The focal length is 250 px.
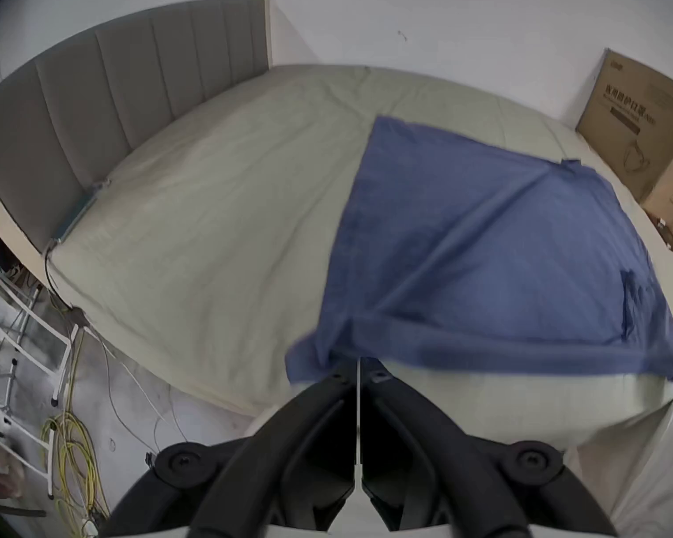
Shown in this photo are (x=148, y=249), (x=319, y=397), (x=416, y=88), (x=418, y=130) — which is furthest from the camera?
(x=416, y=88)

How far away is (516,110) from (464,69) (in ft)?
0.99

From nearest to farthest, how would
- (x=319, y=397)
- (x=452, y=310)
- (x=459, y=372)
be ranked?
(x=319, y=397) → (x=459, y=372) → (x=452, y=310)

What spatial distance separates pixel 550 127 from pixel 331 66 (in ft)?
2.94

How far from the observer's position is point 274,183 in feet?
1.05

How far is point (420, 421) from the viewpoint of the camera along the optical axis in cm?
6.3

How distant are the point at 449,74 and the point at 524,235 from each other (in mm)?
948

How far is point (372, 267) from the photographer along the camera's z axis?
239 mm

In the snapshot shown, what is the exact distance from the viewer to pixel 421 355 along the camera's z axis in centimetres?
18.7

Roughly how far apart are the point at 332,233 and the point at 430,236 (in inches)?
4.26

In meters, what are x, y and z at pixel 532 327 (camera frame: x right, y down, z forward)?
(0.192, 0.061, 0.194)

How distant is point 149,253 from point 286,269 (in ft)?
0.59

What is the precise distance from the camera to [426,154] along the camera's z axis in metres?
0.37

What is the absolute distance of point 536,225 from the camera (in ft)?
0.93

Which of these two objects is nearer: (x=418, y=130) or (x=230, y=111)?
(x=418, y=130)

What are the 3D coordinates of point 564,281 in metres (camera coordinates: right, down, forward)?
(0.277, 0.019, 0.223)

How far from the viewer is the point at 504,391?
6.52 inches

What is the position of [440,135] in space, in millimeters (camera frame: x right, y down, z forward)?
(202, -263, 421)

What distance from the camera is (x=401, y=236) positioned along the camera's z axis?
26.4 cm

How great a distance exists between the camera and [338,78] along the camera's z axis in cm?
66.9

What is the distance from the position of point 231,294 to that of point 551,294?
1.116 feet

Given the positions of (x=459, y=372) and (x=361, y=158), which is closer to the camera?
(x=459, y=372)

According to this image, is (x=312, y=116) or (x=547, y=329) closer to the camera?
(x=547, y=329)
